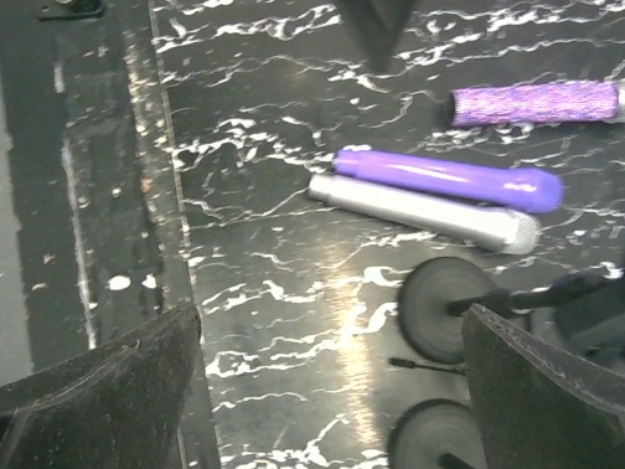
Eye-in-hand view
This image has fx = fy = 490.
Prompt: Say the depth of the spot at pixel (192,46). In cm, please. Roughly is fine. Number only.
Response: 52

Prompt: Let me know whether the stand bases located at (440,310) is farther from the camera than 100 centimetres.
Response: No.

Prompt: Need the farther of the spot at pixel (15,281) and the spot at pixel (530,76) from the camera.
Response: spot at pixel (530,76)

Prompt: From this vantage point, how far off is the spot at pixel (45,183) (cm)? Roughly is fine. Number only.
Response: 48

